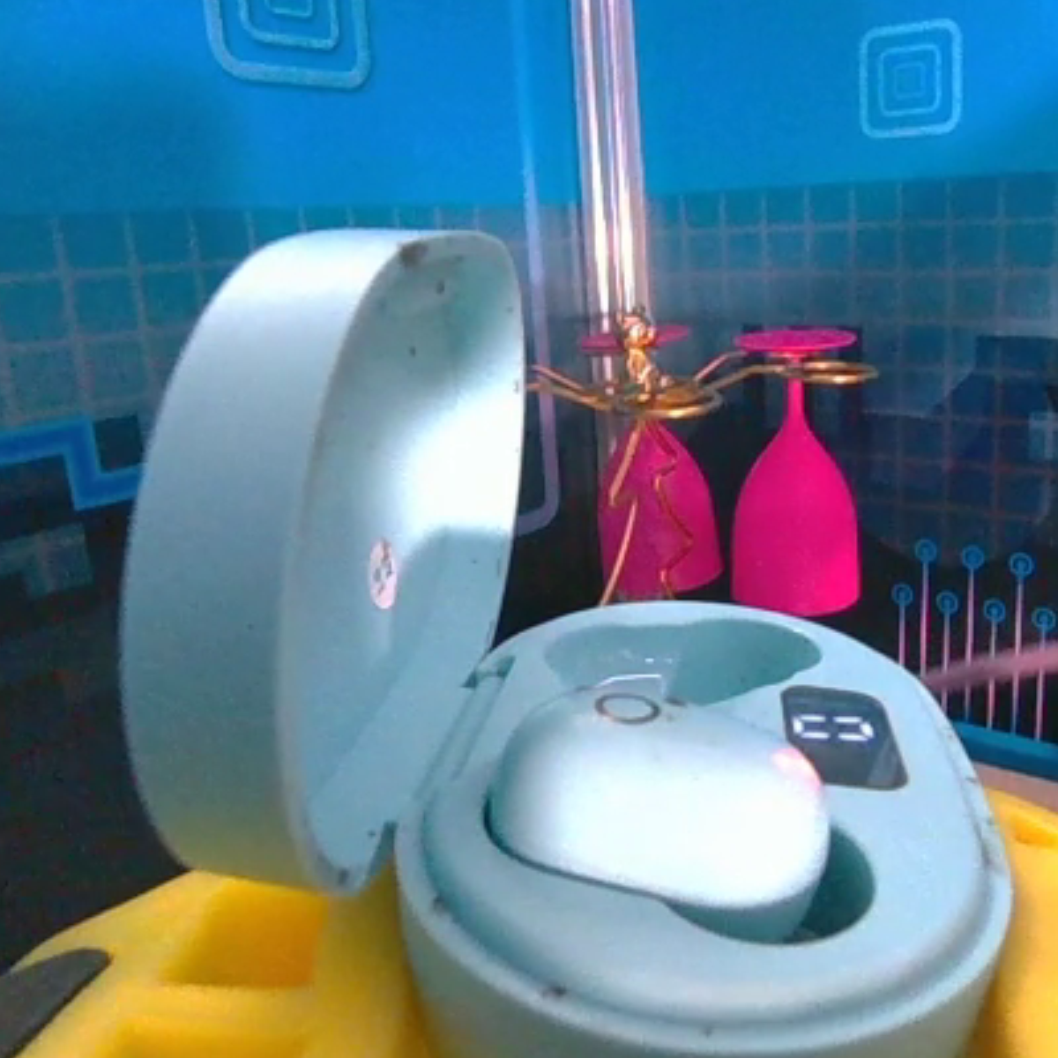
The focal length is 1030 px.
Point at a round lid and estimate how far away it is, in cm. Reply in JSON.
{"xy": [292, 379], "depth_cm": 5.1}
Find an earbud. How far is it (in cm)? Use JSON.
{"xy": [638, 792], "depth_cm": 5.9}
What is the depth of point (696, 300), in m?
0.860
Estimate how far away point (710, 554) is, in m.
0.688
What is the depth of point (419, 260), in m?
0.067
